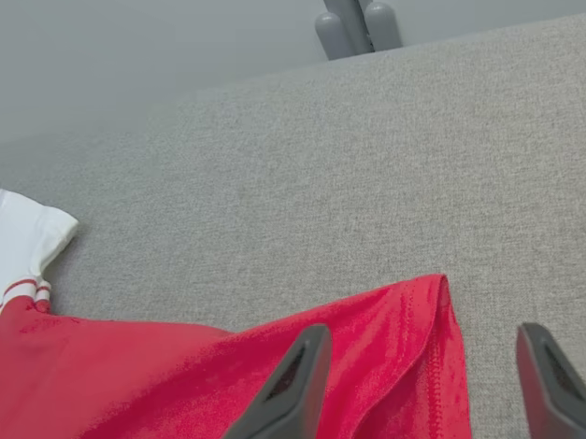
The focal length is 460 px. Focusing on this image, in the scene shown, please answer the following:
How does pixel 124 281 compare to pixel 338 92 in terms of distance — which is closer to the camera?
pixel 124 281

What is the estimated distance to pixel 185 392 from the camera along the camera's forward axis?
0.665 ft

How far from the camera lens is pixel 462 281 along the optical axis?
194 mm

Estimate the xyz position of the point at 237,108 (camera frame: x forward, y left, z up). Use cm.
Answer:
(37.4, 3.7, 7.9)

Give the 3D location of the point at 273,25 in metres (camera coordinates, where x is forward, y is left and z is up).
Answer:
(0.692, 0.020, 0.257)

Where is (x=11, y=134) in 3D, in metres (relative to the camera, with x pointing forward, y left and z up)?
(0.994, 0.488, 0.142)

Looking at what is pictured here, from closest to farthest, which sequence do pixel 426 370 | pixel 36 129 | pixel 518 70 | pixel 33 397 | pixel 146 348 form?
pixel 426 370, pixel 146 348, pixel 33 397, pixel 518 70, pixel 36 129

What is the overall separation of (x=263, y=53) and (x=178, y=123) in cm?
37.9

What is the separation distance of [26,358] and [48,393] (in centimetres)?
3.8

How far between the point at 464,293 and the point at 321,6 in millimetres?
557

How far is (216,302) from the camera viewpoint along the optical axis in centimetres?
24.8

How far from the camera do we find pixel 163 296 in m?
0.267

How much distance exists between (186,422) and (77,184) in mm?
239

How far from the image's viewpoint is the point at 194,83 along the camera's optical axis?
798 millimetres

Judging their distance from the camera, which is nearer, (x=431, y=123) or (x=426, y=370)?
(x=426, y=370)

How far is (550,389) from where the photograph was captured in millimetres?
72

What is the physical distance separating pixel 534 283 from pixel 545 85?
137 millimetres

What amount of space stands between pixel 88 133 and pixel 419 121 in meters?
0.293

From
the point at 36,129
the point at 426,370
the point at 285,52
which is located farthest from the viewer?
the point at 36,129

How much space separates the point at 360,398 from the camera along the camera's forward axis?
0.174 m

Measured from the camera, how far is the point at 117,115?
45.3 centimetres

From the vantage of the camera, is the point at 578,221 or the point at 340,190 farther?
the point at 340,190

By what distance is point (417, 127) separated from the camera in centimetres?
27.4
